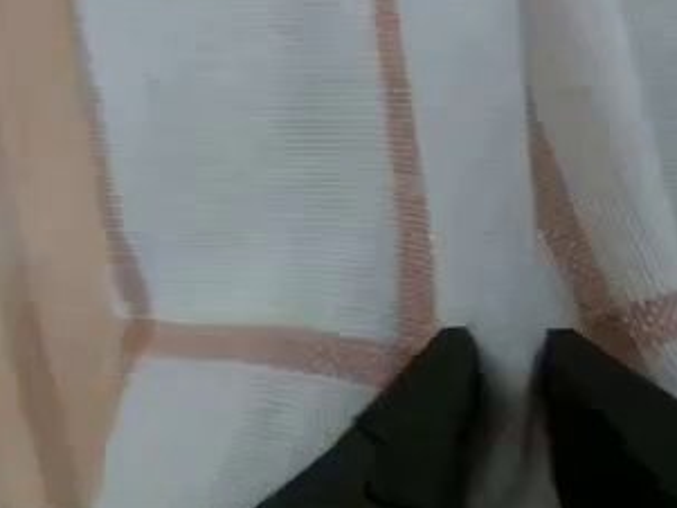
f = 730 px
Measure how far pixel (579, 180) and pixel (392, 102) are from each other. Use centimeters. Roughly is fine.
roughly 4 centimeters
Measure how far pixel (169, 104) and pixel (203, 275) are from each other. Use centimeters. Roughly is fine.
roughly 3 centimeters
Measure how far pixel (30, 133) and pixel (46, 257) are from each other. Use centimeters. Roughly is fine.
roughly 3 centimeters
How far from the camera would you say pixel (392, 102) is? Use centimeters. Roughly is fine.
The depth is 13 centimeters.
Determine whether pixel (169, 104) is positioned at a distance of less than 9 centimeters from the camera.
No.
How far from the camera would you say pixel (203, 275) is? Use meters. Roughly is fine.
I'd estimate 0.15 meters.
